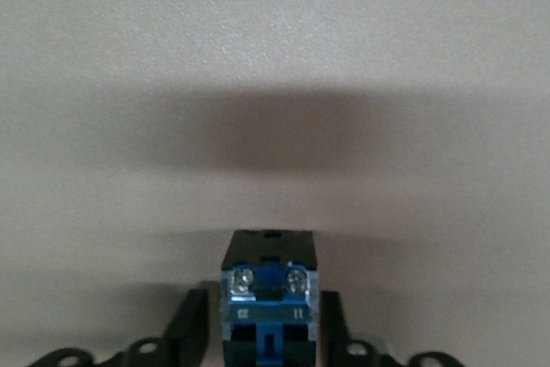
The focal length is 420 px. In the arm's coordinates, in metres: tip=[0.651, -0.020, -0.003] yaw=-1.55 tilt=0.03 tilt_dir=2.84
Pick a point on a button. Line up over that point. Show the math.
Button: pixel (269, 308)
Where the gripper would land: (265, 316)
Offset right in the picture ≈ 0.003 m
Offset up in the picture ≈ 0.022 m
Picture right, in the arm's axes = (cos(yaw), sin(yaw)) = (cos(-1.55), sin(-1.55)) = (0.021, -1.000)
Picture up, in the arm's axes = (-sin(yaw), cos(yaw)) = (1.000, 0.021)
Move = offset right × picture right + offset up × picture up = 0.003 × (0.021, -1.000) + 0.022 × (1.000, 0.021) = (0.022, -0.003) m
Target = tip + move = (0.651, -0.020) + (0.022, -0.003) = (0.673, -0.023) m
Distance to move = √(0.022² + (-0.003)²) = 0.022 m
Lined up before the move (within 0.02 m)? 0.022 ≥ 0.02, so no
